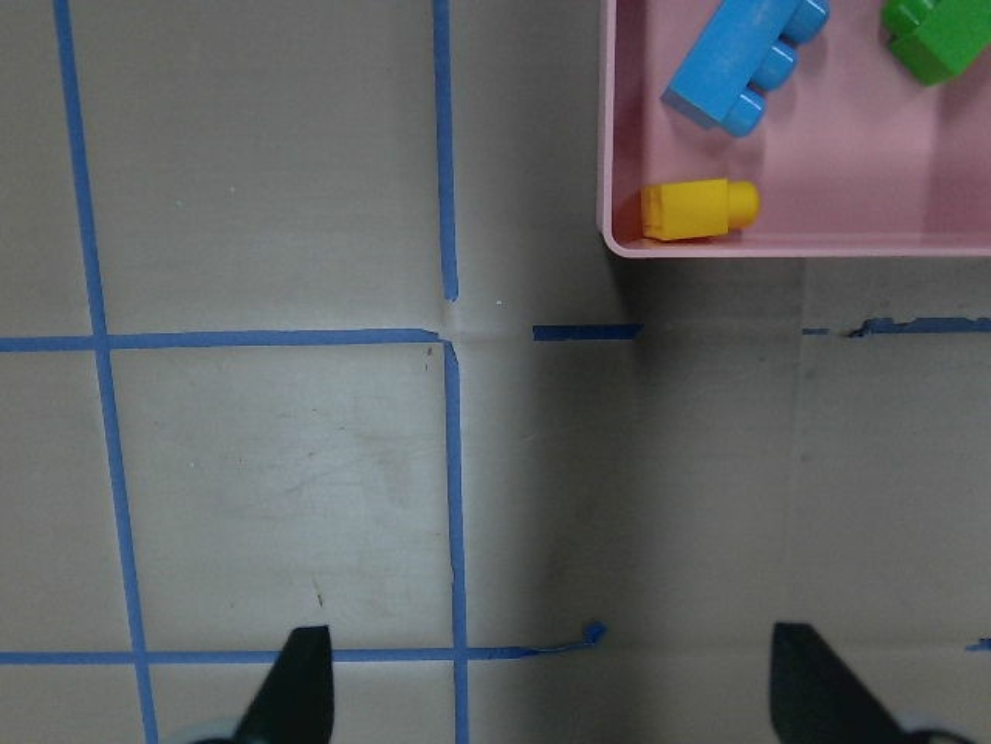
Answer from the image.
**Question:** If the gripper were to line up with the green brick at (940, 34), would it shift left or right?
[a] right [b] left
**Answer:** a

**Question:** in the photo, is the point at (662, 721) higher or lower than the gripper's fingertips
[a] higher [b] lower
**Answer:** b

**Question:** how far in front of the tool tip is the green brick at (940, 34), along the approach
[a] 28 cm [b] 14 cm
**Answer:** a

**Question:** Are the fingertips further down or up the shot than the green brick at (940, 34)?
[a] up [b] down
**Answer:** b

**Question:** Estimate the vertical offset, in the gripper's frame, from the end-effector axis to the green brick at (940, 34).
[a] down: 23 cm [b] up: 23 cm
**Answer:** b

